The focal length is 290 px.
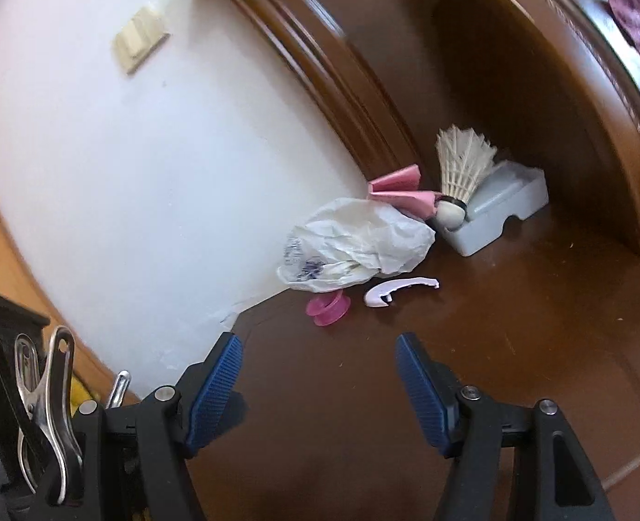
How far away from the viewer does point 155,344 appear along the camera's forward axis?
0.530m

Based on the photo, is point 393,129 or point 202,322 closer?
point 393,129

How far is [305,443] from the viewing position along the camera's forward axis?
0.176 m

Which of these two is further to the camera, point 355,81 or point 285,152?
point 285,152

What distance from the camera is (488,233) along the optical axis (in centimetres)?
22.2

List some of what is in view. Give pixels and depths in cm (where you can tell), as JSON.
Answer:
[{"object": "beige wall switch", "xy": [139, 45]}, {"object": "feather shuttlecock", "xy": [458, 173], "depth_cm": 21.8}, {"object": "white wall", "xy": [134, 159], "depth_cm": 34.6}, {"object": "carved headboard", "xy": [528, 68], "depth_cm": 14.0}, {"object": "dark wooden nightstand", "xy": [482, 368], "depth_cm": 14.3}, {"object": "pale grey rectangular tray", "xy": [500, 211], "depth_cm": 21.4}]

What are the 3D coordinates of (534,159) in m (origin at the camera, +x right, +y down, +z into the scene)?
(0.215, -0.102, 0.216)

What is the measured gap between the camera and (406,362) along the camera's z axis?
97mm

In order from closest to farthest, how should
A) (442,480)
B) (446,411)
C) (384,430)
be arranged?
1. (446,411)
2. (442,480)
3. (384,430)

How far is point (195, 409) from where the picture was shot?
0.067 meters

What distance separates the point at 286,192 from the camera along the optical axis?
0.357 m

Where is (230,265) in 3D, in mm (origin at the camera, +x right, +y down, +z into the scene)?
(-134, 7, 418)

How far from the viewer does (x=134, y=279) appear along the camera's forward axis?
0.453 m

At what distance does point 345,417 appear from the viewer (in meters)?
0.178

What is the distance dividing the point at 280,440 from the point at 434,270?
19.7 centimetres

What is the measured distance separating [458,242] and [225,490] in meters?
0.283

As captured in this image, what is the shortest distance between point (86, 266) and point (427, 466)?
651 millimetres

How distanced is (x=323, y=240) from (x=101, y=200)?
0.401 metres
